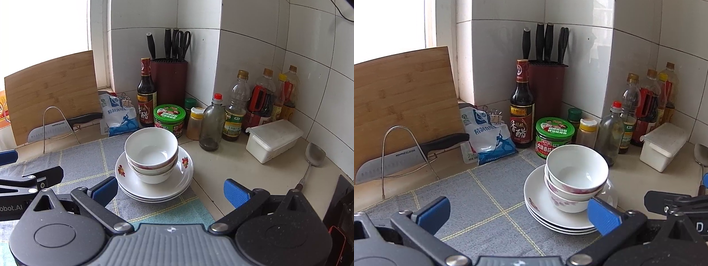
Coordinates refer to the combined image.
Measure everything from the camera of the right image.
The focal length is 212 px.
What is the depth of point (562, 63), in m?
0.55
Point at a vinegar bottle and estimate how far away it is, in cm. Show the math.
Position in the image: (521, 105)
Endpoints: (510, 103), (534, 103)
Apparent span = 534 - 510 = 24 px
Actual span ≈ 6.2 cm
Distance from the camera = focal length × actual span / apparent span = 212 × 6.2 / 24 = 54.8 cm
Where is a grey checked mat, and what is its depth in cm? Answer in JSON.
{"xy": [476, 199], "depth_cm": 42.7}
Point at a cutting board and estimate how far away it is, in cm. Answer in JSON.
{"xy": [380, 108], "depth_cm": 38.3}
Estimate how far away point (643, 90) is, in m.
0.56
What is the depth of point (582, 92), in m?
0.58
